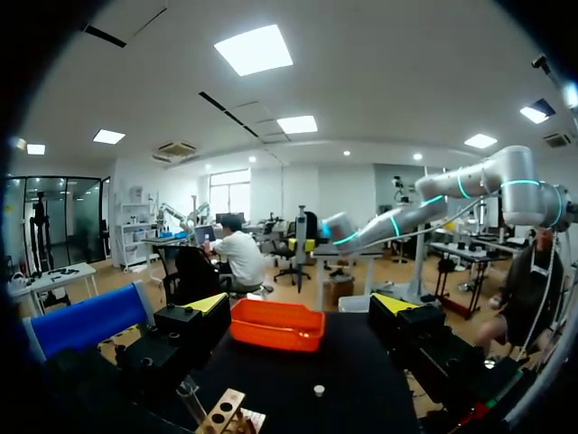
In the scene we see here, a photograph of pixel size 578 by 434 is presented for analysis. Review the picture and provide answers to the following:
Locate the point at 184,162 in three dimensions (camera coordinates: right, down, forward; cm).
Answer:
(-293.8, -165.2, 414.0)

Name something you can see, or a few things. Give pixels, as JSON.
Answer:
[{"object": "clear test tube", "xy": [188, 398]}]

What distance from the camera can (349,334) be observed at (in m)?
0.54

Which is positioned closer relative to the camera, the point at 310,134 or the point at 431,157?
the point at 310,134

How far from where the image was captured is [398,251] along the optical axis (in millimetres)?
4462

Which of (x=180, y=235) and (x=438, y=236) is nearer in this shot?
(x=180, y=235)

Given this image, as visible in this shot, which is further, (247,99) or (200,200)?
(200,200)

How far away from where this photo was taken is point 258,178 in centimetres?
545.9

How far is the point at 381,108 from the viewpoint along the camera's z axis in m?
2.18

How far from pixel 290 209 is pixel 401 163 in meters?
3.47

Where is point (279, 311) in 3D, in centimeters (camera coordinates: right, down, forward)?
(-6.4, 29.0, 60.6)

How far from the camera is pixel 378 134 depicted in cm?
315.1

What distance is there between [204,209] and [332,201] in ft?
10.89

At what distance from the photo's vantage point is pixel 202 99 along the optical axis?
72.23 inches

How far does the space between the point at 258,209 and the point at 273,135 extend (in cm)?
255.0

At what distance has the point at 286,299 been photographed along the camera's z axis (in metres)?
2.42

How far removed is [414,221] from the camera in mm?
606

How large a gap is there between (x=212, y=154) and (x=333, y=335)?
181.26 inches
